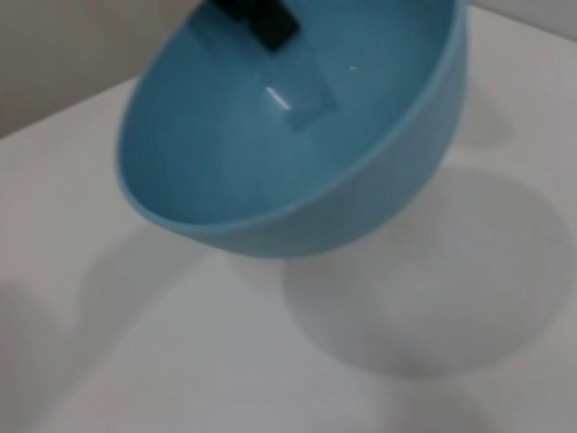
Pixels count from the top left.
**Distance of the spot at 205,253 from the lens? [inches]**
around 14.7 inches

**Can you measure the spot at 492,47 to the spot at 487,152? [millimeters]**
around 133 millimeters

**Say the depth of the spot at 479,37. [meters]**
around 0.470 meters

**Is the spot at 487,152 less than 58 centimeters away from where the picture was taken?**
yes

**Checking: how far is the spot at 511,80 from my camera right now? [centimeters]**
around 42.1 centimeters

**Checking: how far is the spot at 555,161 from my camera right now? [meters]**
around 0.353 meters

